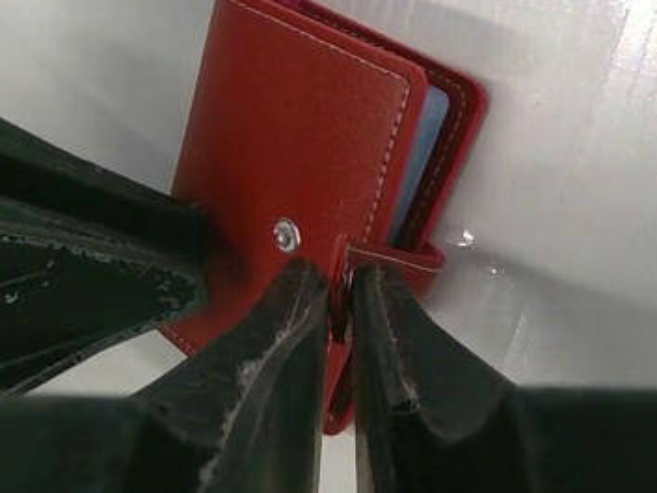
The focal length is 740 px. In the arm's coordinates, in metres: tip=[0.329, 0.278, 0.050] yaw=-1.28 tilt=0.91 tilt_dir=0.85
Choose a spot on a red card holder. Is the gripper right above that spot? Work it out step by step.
Red card holder: pixel (309, 97)
Going straight down, the gripper lands at: (413, 253)
Offset right in the picture ≈ -0.019 m
Offset up in the picture ≈ 0.036 m
Picture right, in the arm's axes = (cos(yaw), sin(yaw)) = (cos(-1.28), sin(-1.28)) = (0.287, -0.958)
Picture up, in the arm's axes = (-sin(yaw), cos(yaw)) = (0.958, 0.287)
Move = offset right * picture right + offset up * picture up = -0.019 * (0.287, -0.958) + 0.036 * (0.958, 0.287) = (0.029, 0.029) m
New position = tip + move = (0.329, 0.278) + (0.029, 0.029) = (0.358, 0.307) m
Distance to move = sqrt(0.029^2 + 0.029^2) = 0.041 m
Lined up (within 0.02 m)? 0.041 >= 0.02, so no
